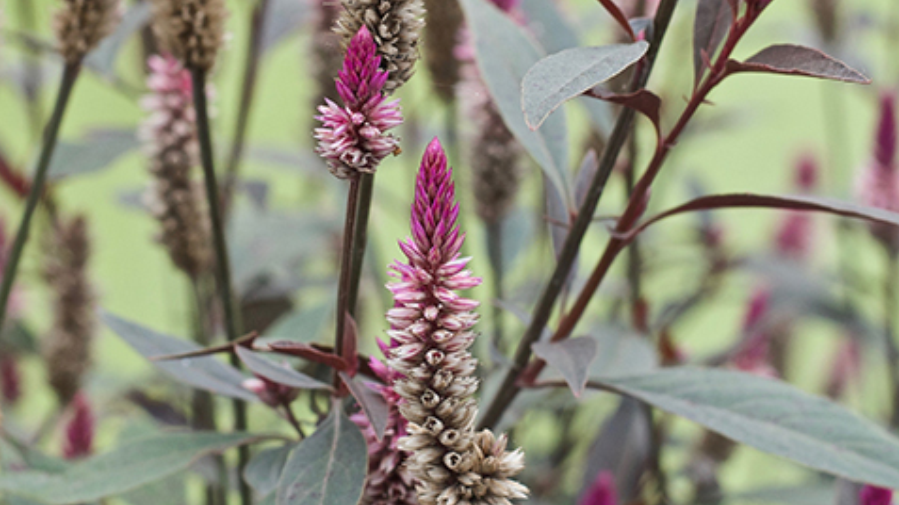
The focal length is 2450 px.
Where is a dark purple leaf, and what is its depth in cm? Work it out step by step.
Position in the image: (800, 65)
Endpoints: (730, 61), (864, 72)
Span in the image = √((864 - 730)² + (72 - 61)²) = 134 px
Physical span ≈ 3.1 cm
Depth = focal length · physical span / span in the image = 2450 · 3.1 / 134 = 56.7 cm
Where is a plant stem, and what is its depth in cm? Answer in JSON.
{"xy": [651, 57], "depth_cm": 59.0}
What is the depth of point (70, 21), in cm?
67.1
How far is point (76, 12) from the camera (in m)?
0.670
